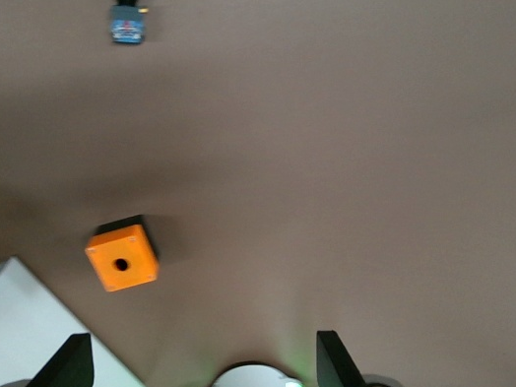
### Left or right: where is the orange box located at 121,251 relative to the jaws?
left

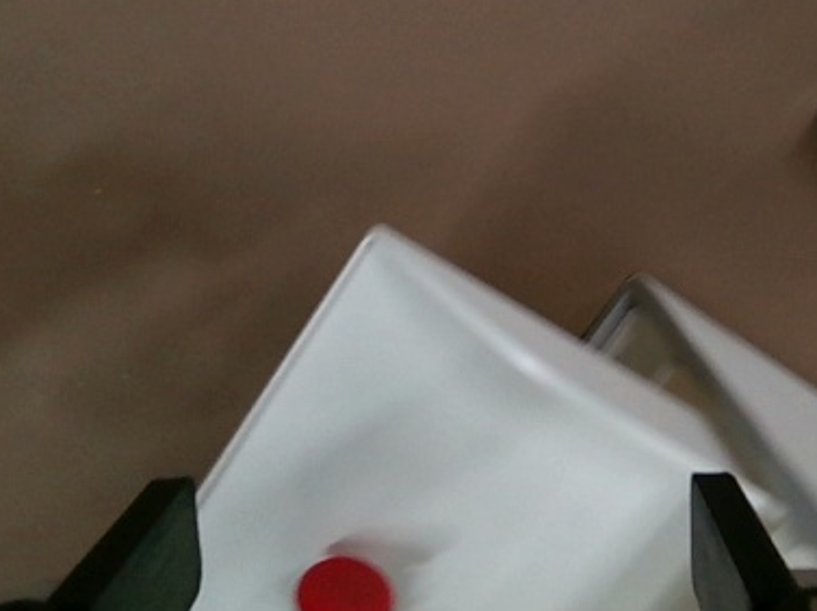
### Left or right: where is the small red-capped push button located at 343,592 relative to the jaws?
left

